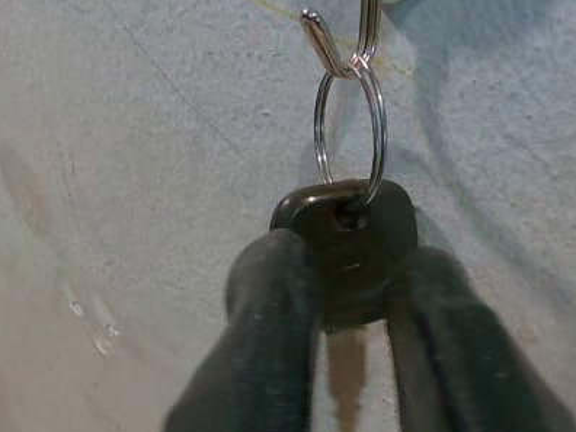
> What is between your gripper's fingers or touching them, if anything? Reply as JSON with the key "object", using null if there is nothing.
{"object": "key"}
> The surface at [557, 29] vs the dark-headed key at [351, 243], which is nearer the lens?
surface at [557, 29]
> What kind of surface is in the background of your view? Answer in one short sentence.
It is a pale, scuffed surface with some scratches and marks.
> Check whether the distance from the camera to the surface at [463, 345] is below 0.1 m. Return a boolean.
True
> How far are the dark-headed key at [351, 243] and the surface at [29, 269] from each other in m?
0.319
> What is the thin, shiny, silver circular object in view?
A metal key ring
